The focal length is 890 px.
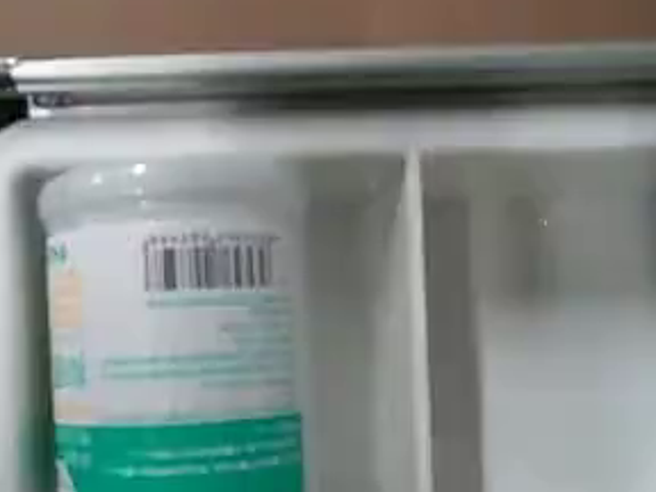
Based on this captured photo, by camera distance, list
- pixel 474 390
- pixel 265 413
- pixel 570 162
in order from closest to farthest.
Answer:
pixel 265 413 < pixel 570 162 < pixel 474 390

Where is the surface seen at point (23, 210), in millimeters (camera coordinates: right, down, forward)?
(-48, -6, 138)

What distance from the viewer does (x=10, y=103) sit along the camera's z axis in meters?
0.137

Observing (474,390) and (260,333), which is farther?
(474,390)

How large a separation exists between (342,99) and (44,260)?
5.5 centimetres

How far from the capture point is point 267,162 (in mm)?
141

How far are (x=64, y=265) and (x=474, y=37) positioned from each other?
171 mm

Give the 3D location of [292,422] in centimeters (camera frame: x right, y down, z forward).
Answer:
(-0.6, 2.7, 13.6)

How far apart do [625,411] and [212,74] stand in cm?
10.4

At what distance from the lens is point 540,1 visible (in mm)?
274

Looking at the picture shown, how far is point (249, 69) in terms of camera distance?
0.141m

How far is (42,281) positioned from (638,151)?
3.92 inches

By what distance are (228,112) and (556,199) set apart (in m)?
0.072

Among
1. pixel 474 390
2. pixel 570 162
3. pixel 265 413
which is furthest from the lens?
pixel 474 390

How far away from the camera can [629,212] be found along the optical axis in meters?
0.181

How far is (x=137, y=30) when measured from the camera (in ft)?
0.853

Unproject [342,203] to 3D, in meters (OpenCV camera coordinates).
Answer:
(0.002, -0.007, 0.157)

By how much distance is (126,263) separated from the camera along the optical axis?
0.435ft

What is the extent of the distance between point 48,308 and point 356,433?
2.23 inches

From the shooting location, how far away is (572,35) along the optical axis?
274 mm

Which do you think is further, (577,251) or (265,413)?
(577,251)

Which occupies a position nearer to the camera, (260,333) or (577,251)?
(260,333)

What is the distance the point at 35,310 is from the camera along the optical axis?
0.459 ft
